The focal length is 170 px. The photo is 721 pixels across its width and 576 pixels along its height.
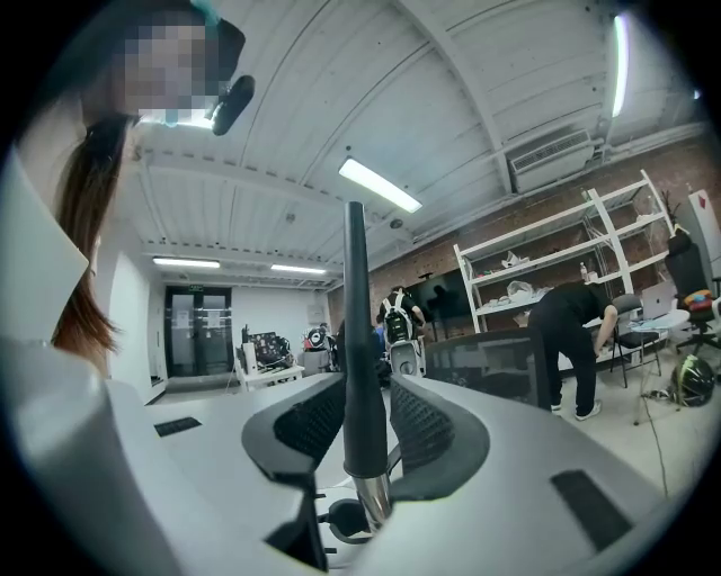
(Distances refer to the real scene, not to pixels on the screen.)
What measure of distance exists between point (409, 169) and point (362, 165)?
2.901ft

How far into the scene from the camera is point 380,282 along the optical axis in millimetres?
4355

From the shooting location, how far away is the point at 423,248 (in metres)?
3.53

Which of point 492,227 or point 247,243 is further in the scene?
point 247,243

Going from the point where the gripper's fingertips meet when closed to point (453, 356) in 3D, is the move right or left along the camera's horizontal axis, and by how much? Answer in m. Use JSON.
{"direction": "right", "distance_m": 0.394}

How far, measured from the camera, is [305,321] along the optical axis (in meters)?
5.38

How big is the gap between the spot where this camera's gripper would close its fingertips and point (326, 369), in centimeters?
240.8

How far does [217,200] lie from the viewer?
177.0 centimetres

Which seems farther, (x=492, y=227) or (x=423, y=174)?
(x=492, y=227)

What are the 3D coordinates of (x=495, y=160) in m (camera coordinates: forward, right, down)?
(1.738, 1.860, -1.908)

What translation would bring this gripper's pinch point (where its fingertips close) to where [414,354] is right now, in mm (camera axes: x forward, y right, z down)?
(1852, 589, 697)

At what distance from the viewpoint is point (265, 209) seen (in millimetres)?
2234

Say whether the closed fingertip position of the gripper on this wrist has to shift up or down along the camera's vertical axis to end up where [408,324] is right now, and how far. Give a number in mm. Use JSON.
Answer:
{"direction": "down", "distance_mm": 335}

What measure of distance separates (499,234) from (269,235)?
4119mm

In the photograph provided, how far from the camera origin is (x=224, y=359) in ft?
12.67

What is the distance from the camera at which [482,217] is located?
262.7 cm

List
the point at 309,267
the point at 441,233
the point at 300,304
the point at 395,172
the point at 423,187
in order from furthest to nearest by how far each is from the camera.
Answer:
the point at 300,304, the point at 309,267, the point at 441,233, the point at 423,187, the point at 395,172

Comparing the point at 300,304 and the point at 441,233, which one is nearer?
the point at 441,233

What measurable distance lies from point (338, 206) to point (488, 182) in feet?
8.20

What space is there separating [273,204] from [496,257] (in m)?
3.62

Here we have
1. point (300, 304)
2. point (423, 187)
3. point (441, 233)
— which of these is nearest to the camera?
point (423, 187)

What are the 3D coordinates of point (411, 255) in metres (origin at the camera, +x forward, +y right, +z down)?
(3.726, 1.035, -0.827)

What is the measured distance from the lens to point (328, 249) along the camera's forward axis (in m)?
3.86

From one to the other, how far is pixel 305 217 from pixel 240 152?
1433 mm

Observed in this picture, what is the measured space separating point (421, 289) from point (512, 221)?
201.0 cm

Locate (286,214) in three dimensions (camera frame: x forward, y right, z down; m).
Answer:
(2.447, -1.253, -1.250)

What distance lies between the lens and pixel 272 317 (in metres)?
4.79
